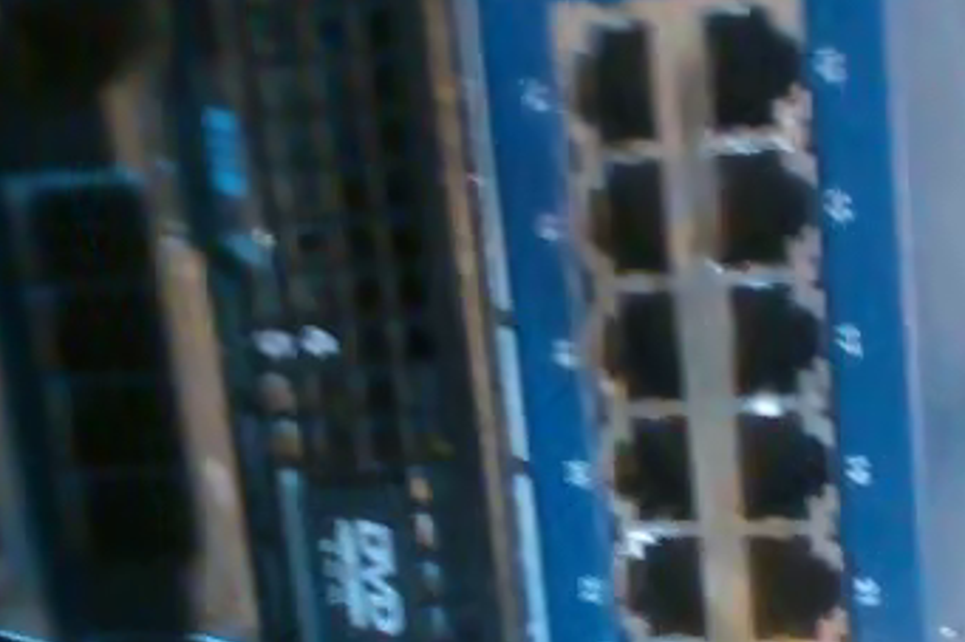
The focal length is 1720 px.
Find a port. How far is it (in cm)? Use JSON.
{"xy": [768, 205], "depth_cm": 18.0}
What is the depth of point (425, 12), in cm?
18.0
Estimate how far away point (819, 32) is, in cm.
17.3
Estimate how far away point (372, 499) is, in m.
0.195
